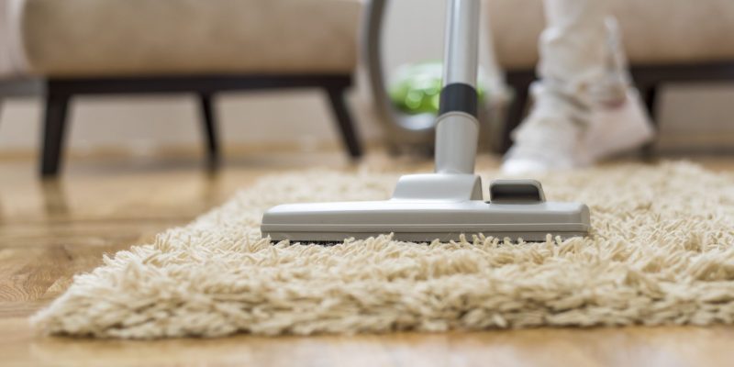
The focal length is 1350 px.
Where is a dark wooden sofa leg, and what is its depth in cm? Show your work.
Position in the image: (53, 133)
Edge pixels: (49, 177), (58, 94)
Size in the image = √((58 - 49)² + (177 - 94)²) = 83 px
True size ≈ 15.0 cm
Distance from the camera = focal length · true size / size in the image = 1350 · 15.0 / 83 = 244.0 cm
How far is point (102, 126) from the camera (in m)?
3.33
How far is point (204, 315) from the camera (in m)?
1.23
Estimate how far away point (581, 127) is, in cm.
211.9
